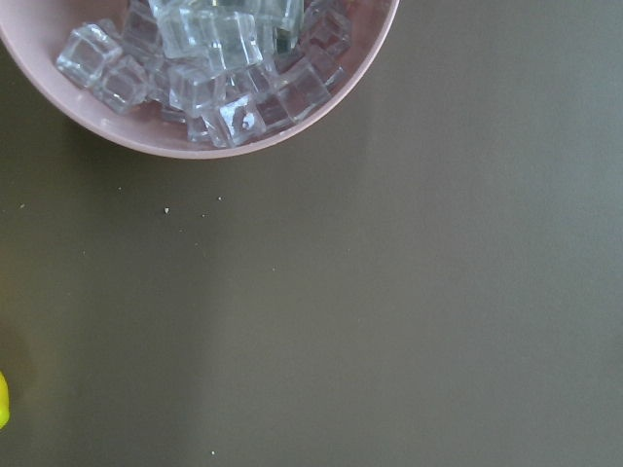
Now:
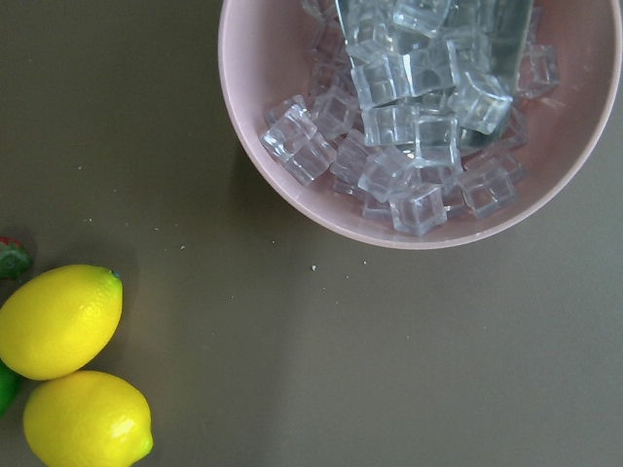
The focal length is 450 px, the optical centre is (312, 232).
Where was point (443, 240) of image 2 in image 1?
[249, 146]
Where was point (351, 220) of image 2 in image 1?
[168, 142]
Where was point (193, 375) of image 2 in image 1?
[54, 340]
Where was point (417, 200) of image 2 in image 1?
[227, 111]
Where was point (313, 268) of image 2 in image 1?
[166, 210]
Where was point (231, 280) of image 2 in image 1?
[80, 235]
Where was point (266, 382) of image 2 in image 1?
[133, 338]
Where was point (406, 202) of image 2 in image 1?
[217, 114]
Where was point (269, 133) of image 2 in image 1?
[61, 55]
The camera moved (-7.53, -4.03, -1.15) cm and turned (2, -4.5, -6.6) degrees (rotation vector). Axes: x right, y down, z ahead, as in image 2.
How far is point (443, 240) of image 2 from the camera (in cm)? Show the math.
In image 1: (249, 146)
Lens distortion: small
Corrected for the turn = (249, 146) rotated by (-2, 4.5, 6.6) degrees = (294, 158)
Disparity in x = 294 - 443 = -149 px
Pixels from centre = 294 - 312 = -18 px
Depth = (focal length · move right - pixels from centre · move ahead) / disparity = (450 · (-7.53) - (-18) · (-1.15)) / (-149) = (-3388.5 - 20.7) / (-149) = -3409.2 / (-149) = 22.9 cm
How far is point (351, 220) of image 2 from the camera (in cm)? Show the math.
In image 1: (168, 142)
Lens distortion: small
Corrected for the turn = (168, 142) rotated by (-2, 4.5, 6.6) degrees = (217, 146)
Disparity in x = 217 - 351 = -134 px
Pixels from centre = 217 - 312 = -95 px
Depth = (focal length · move right - pixels from centre · move ahead) / disparity = (450 · (-7.53) - (-95) · (-1.15)) / (-134) = (-3388.5 - 109.25) / (-134) = -3497.75 / (-134) = 26.1 cm
